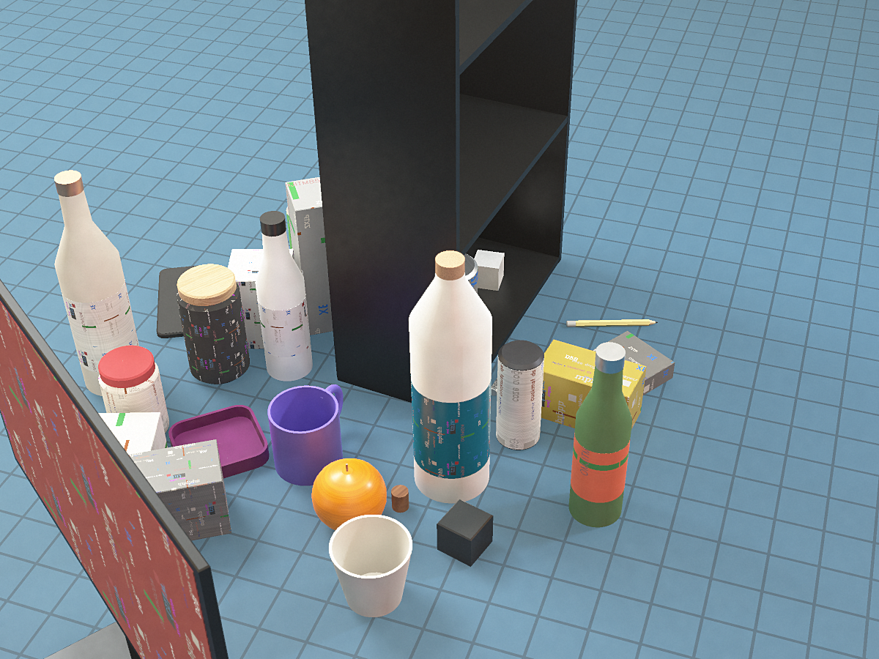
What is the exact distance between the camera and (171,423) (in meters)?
1.488

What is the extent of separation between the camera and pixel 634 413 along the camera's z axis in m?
1.459

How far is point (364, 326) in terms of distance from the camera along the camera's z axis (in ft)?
4.819

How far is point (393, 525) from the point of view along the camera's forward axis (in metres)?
1.255

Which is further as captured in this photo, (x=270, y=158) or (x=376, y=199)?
(x=270, y=158)

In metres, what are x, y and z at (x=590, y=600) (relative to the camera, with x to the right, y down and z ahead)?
(0.158, 0.286, 1.266)

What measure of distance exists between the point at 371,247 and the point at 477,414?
23.6 cm

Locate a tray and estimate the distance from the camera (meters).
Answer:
(231, 436), 1.465 meters

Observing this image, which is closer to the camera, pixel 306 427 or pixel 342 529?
pixel 342 529

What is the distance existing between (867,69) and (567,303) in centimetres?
93.0

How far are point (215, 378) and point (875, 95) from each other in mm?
1308

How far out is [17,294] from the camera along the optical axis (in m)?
1.701

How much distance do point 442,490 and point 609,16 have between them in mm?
1361

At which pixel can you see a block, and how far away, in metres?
(464, 532), 1.284 metres

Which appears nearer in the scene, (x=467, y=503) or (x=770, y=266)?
(x=467, y=503)

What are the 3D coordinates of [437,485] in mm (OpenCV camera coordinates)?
(-2, 177, 1364)

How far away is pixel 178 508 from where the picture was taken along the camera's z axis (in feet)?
4.273

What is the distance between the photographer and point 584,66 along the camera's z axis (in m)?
2.236

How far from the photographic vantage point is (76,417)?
2.816ft
